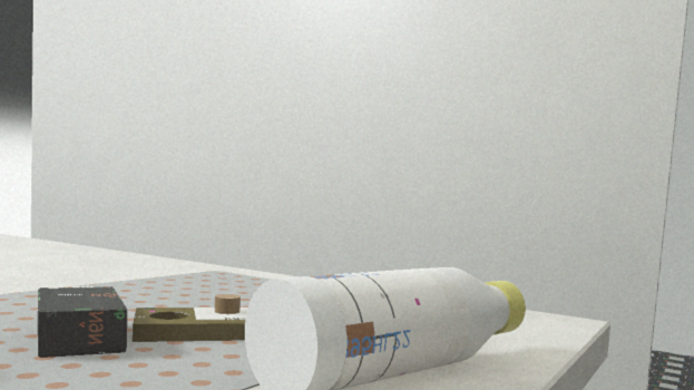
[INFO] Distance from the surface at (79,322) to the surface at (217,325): 7 centimetres
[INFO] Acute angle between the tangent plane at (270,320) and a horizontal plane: 90°
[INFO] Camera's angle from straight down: 89°
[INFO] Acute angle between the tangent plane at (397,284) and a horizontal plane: 30°
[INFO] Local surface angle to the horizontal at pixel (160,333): 90°
